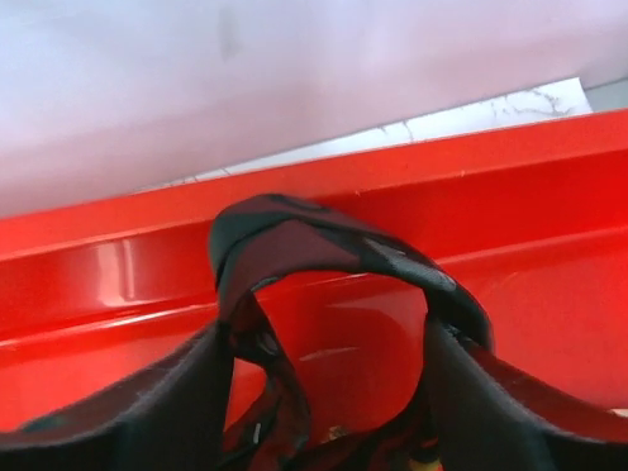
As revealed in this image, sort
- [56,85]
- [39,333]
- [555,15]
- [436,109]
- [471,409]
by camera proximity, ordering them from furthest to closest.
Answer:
[436,109]
[39,333]
[555,15]
[56,85]
[471,409]

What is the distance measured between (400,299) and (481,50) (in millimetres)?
104

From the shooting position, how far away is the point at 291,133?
0.698ft

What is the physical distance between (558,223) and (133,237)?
16.2 centimetres

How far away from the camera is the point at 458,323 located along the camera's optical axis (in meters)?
0.129

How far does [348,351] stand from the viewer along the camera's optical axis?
20.3cm

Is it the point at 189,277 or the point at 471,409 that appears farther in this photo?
the point at 189,277

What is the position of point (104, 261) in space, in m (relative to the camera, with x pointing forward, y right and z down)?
(0.161, -0.067, 0.008)

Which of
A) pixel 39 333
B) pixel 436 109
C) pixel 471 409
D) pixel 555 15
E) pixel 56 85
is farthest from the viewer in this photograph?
pixel 436 109

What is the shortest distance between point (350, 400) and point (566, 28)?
0.553ft

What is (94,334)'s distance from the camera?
20.8 centimetres

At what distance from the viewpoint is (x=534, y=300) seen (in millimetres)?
207

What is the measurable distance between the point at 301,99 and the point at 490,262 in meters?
0.105

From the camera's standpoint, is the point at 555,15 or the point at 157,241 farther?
the point at 555,15

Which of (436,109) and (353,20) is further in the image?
(436,109)

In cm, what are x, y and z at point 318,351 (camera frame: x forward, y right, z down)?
(20.3, 0.2, 4.8)

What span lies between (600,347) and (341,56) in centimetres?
15.8

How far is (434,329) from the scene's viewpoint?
0.122 metres

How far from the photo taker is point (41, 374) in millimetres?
205

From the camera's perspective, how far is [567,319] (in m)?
0.205

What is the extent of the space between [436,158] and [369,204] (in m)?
0.025

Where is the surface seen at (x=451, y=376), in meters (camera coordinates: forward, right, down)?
(0.094, 0.027, 0.028)

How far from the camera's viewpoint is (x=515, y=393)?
0.078 m
